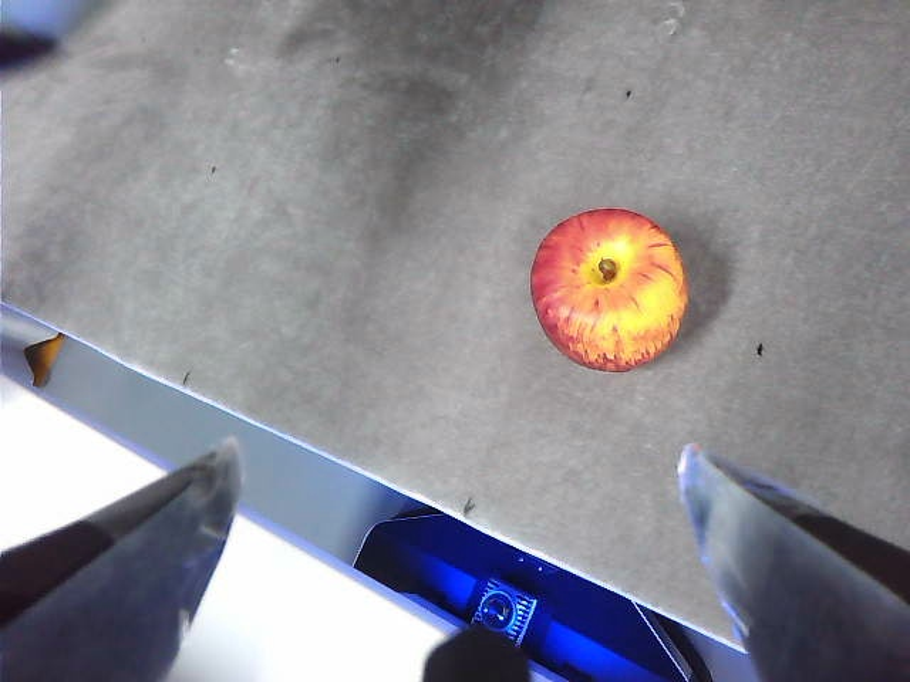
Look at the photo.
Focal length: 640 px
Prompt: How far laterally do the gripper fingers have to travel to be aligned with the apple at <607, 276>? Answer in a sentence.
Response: To be in line with the apple at <607, 276>, the fingertips should slide 6.3 cm right.

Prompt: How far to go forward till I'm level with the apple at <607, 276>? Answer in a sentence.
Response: Along the gripper's pointing direction, the apple at <607, 276> lies ahead of the fingertips by 15.7 cm.

